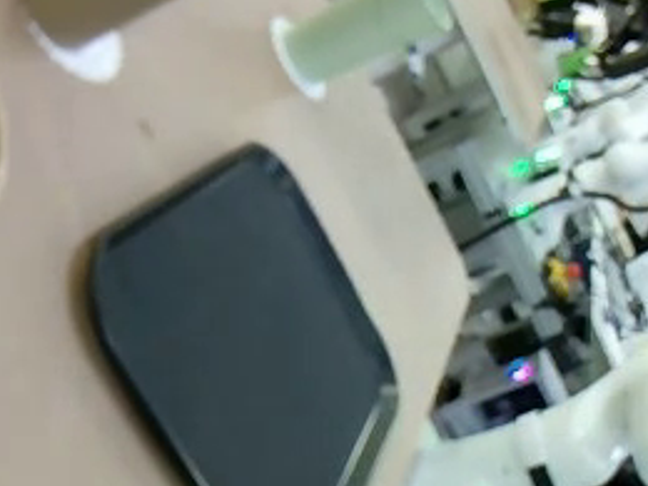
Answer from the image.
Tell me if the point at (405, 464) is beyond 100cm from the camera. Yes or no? No.
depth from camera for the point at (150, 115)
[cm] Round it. 64cm.
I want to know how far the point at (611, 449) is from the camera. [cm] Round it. 102cm.
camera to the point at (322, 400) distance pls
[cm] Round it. 69cm.
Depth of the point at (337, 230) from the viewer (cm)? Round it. 86cm.
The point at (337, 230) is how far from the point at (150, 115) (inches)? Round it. 11in.
